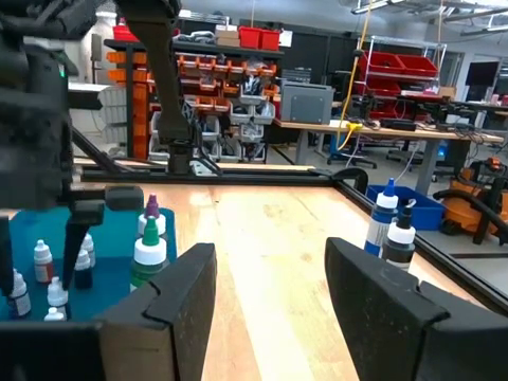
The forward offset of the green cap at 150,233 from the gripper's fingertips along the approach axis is 17 cm.
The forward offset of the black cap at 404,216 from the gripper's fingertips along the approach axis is 26 cm.
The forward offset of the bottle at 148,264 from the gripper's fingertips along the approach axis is 16 cm.
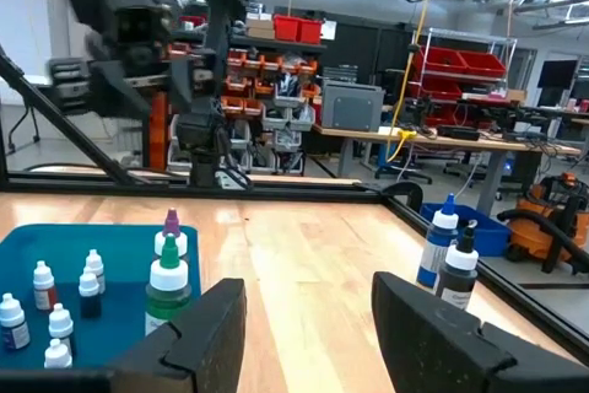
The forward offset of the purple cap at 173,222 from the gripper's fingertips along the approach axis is 22 cm.
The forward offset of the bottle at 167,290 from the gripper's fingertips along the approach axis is 16 cm.
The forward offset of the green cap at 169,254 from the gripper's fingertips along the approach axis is 17 cm.
